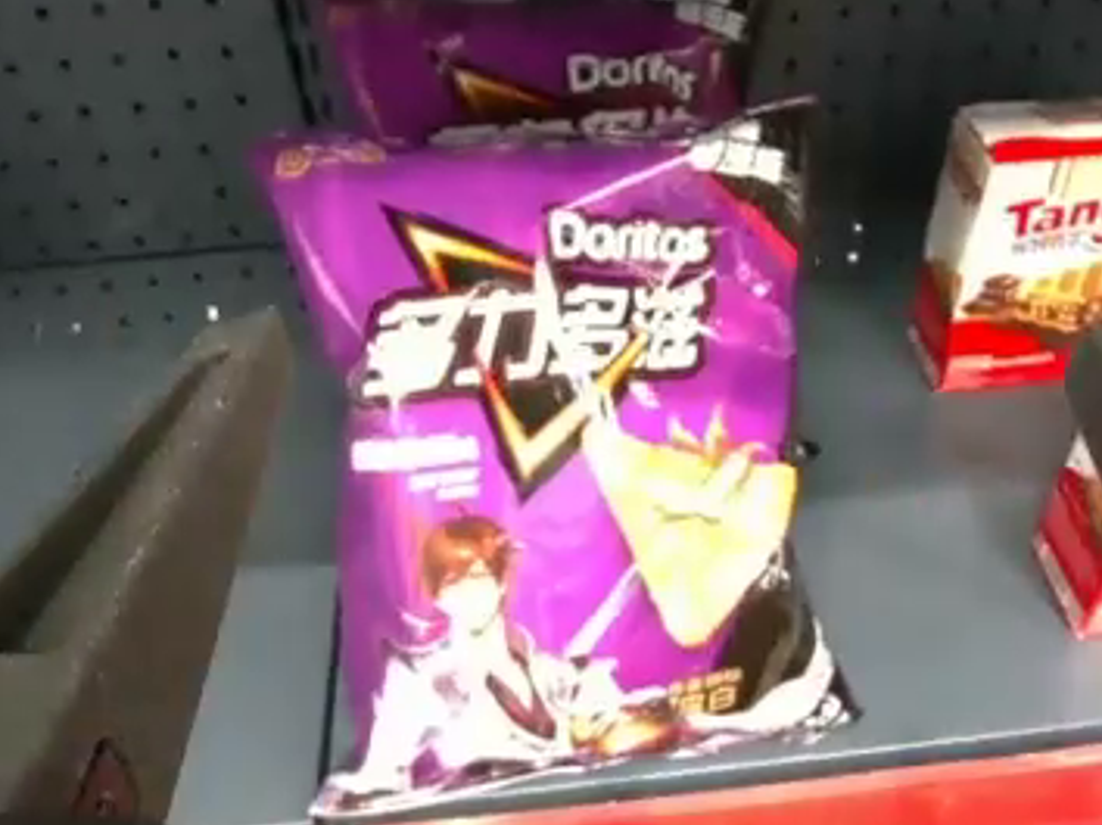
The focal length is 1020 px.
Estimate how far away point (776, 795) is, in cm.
37.3
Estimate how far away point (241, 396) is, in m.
0.111
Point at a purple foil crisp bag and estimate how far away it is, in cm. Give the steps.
Pixel: (549, 281)
Edges: (534, 144), (579, 762)
Span in the image = sqrt((579 - 534)**2 + (762 - 144)**2) = 620 px
Real span ~ 21.3 cm
Distance from the camera = focal length * real span / span in the image = 1020 * 21.3 / 620 = 35.0 cm
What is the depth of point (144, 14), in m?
0.458
